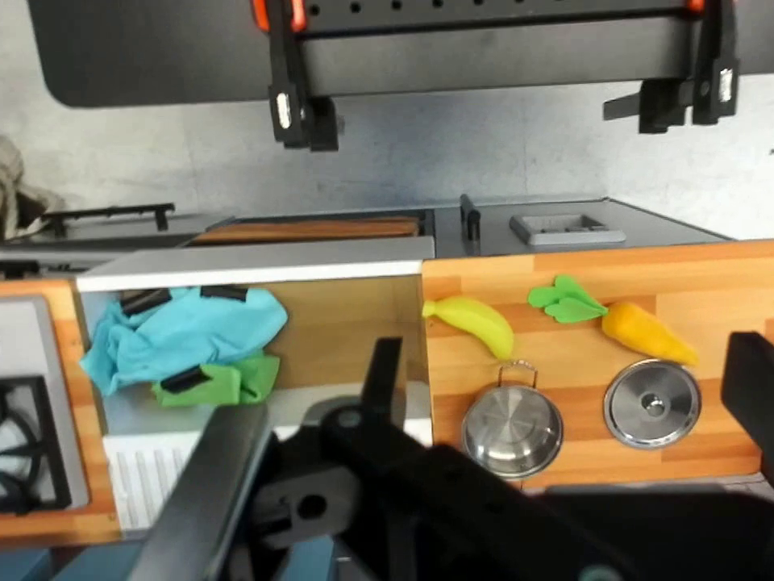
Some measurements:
Q: Does a band rising from the image's bottom edge touch the carrot plushie before it touches the steel lid?
A: no
Q: If the carrot plushie gets towed away from the middle of the image, which side goes first, right or left?
A: right
Q: If objects were handed over in order from the top of the image to the bottom, which of the steel lid or the carrot plushie would be handed over first?
A: the carrot plushie
